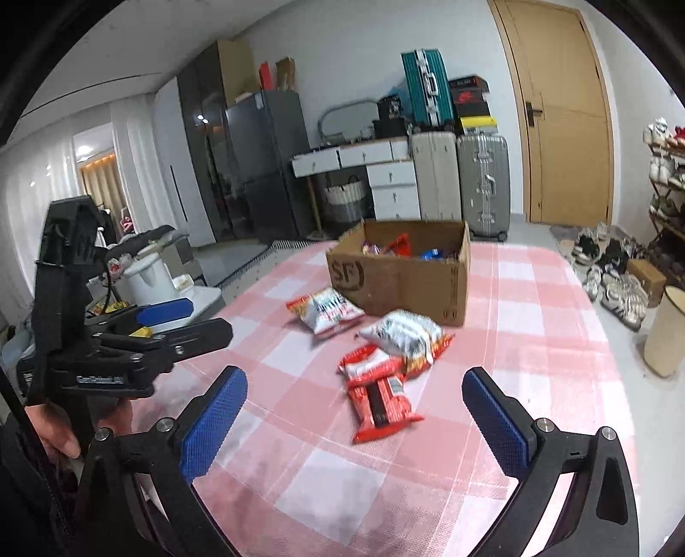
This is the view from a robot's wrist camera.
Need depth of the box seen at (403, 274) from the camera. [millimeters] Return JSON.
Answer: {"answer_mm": 378}
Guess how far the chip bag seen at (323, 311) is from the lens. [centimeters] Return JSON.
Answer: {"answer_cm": 41.3}
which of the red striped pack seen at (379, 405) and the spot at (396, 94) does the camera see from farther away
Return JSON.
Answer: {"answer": "spot at (396, 94)"}
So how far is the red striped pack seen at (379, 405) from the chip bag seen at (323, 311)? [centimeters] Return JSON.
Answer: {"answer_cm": 18.9}
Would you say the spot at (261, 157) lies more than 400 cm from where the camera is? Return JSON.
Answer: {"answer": false}
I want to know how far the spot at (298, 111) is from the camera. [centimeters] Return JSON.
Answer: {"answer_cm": 227.3}
